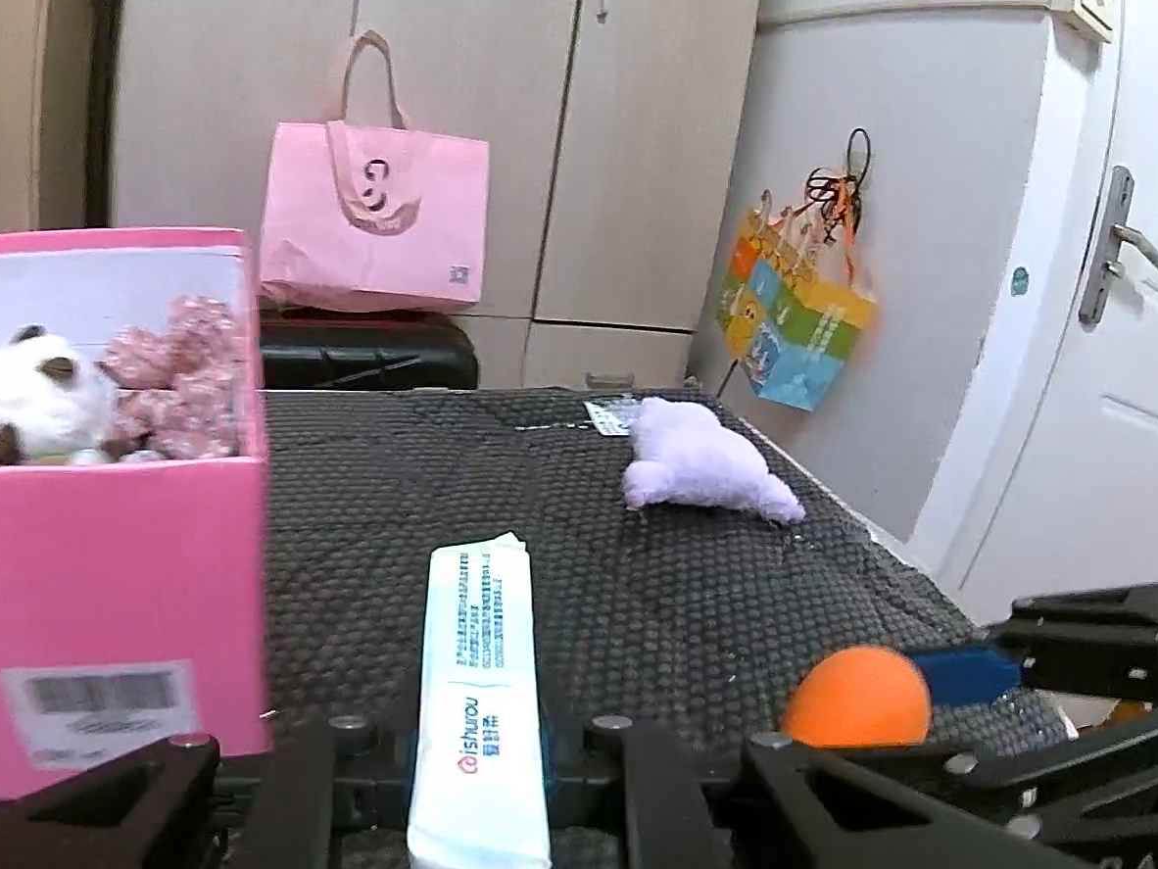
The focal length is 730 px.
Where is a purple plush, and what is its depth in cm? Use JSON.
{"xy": [709, 468], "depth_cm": 36.9}
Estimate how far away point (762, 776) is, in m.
0.083
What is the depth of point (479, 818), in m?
0.095
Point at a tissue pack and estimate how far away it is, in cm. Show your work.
Location: (481, 699)
Endpoints: (418, 715), (539, 710)
Apparent size = sqrt((539 - 418)^2 + (715 - 710)^2) = 121 px
True size ≈ 1.9 cm
Distance = focal length * true size / apparent size = 730 * 1.9 / 121 = 11.5 cm
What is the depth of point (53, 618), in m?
0.144
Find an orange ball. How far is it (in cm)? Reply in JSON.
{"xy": [861, 696], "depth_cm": 16.5}
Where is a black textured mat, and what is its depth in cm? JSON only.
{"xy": [660, 581], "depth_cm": 32.9}
